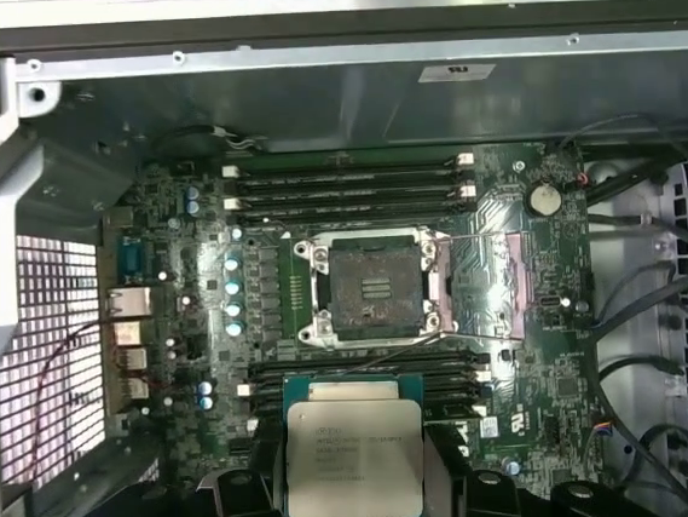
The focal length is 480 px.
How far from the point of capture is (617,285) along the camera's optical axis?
33.5 cm

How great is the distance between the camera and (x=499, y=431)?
31.4 cm

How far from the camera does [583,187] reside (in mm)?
309

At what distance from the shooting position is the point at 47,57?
0.527 feet

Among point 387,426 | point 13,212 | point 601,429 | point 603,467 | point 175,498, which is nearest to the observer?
point 175,498

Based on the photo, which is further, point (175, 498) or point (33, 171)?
point (33, 171)

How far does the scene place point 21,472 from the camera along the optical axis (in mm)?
174

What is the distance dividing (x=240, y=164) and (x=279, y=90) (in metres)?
0.12

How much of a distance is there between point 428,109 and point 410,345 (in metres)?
0.15

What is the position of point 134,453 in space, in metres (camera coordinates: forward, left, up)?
(0.275, 0.123, -0.115)

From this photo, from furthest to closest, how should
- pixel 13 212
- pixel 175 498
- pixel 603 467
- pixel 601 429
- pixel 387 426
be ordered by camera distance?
pixel 603 467
pixel 601 429
pixel 13 212
pixel 387 426
pixel 175 498

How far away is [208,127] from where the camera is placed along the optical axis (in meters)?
0.26

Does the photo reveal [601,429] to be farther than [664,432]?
No

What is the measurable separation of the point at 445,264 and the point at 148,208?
197mm

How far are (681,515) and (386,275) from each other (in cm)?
24.4

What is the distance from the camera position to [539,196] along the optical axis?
31.5 centimetres

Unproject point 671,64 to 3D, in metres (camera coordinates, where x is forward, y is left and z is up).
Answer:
(0.191, -0.128, 0.076)

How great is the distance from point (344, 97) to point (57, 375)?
0.19 metres

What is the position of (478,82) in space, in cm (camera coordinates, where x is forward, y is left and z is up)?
(22.1, -6.1, 8.0)

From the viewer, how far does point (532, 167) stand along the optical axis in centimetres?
32.1

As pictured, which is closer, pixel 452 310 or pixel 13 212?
pixel 13 212

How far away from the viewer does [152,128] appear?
0.25 meters

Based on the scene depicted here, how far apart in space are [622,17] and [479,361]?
0.20 meters
